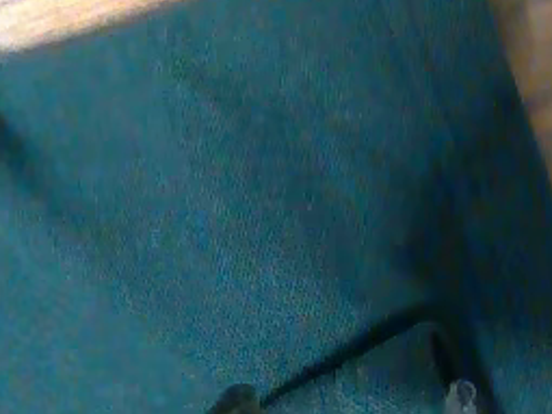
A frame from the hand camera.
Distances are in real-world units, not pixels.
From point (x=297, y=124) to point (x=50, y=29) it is 73 mm.
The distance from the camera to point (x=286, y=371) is 151 mm.
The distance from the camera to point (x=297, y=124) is 149 mm.
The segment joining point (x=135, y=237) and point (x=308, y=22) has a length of 63 mm.
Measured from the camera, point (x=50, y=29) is 179 mm away.
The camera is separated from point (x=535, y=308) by 129 mm.
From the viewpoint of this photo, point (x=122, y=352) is 170 mm away.
